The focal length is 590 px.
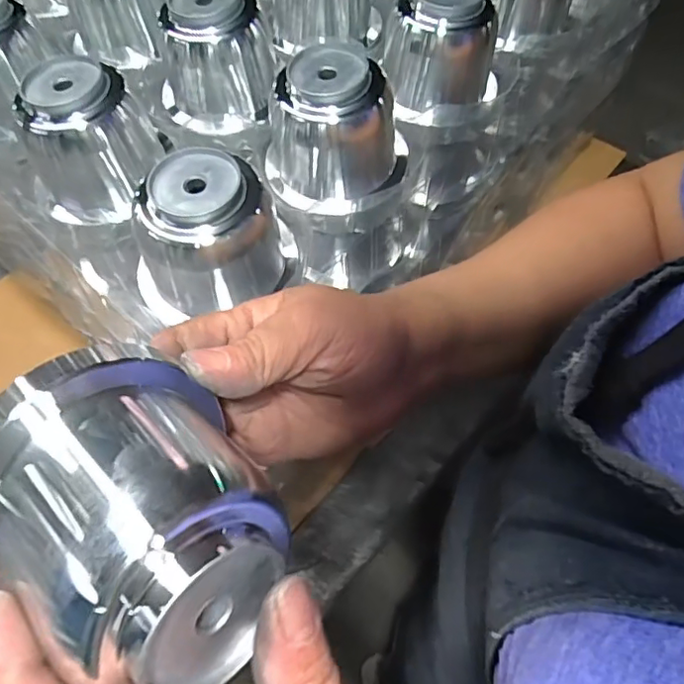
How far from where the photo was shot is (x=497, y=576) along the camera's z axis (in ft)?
0.933

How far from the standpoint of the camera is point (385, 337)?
0.782 ft

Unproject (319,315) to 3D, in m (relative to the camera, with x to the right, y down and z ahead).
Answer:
(-0.009, -0.011, 0.226)

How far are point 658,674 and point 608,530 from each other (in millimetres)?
50

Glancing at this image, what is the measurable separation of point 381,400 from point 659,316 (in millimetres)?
110

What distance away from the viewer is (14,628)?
156mm

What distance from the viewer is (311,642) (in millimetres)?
164

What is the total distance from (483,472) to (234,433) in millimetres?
172

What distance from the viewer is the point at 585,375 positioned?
0.205 m

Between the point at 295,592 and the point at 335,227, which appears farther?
the point at 335,227

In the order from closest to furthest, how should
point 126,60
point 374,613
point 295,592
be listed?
1. point 295,592
2. point 126,60
3. point 374,613

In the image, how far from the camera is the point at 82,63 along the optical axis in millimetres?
318

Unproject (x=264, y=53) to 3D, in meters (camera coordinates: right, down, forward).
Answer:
(-0.053, -0.197, 0.383)

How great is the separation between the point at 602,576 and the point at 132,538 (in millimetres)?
156

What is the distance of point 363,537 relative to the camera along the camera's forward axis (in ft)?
1.620

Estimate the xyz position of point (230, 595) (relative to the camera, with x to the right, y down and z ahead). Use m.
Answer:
(-0.030, 0.067, 0.165)

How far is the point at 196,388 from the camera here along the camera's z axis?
0.209 meters

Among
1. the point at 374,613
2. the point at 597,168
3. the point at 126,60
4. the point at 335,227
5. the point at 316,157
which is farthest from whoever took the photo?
the point at 374,613

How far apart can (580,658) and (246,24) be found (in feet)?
1.193

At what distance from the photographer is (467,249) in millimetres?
561

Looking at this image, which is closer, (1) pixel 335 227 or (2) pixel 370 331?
(2) pixel 370 331
